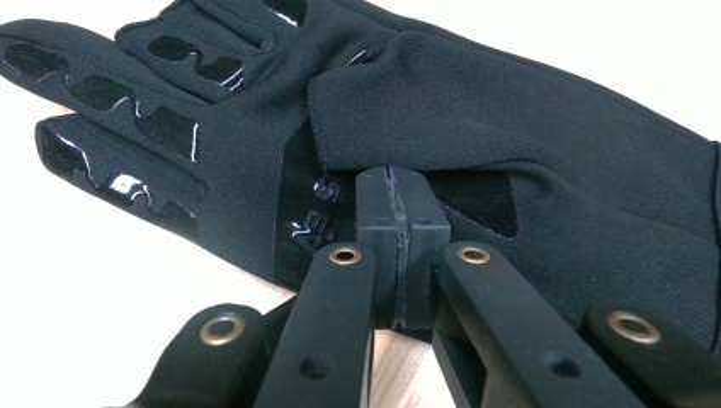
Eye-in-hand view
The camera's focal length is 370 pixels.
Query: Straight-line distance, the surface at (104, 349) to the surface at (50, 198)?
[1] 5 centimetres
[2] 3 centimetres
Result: 1
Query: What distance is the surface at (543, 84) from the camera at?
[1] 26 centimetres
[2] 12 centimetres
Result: 2
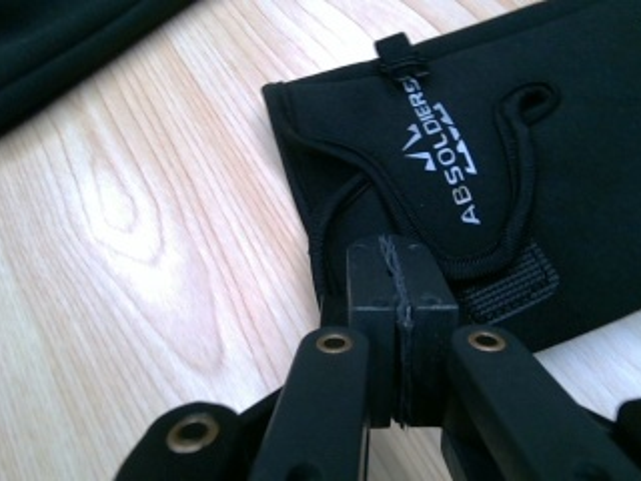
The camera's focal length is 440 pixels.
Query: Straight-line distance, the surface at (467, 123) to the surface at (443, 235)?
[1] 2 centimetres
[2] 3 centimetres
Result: 2
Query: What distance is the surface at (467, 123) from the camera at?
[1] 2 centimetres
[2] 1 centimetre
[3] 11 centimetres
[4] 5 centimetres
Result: 3
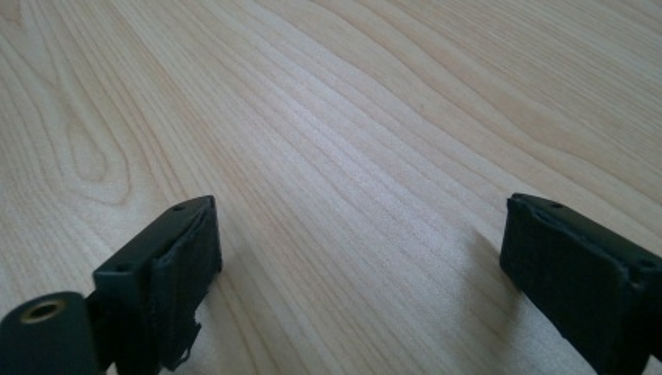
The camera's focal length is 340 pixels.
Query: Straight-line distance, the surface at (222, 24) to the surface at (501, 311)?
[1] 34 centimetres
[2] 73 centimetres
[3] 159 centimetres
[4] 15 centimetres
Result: 4
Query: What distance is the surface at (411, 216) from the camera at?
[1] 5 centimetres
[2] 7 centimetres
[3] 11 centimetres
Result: 3
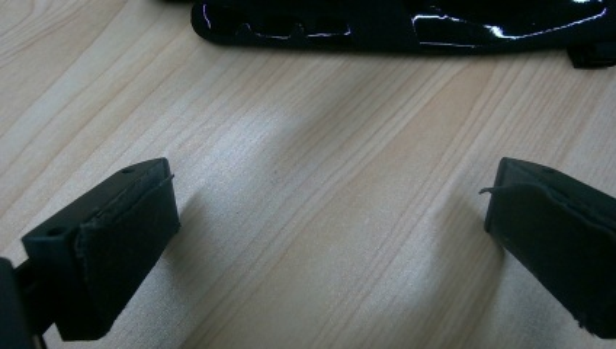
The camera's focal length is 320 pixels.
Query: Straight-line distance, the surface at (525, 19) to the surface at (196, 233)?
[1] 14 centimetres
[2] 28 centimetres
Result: 1
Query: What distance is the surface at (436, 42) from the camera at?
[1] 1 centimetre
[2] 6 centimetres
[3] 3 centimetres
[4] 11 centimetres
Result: 4
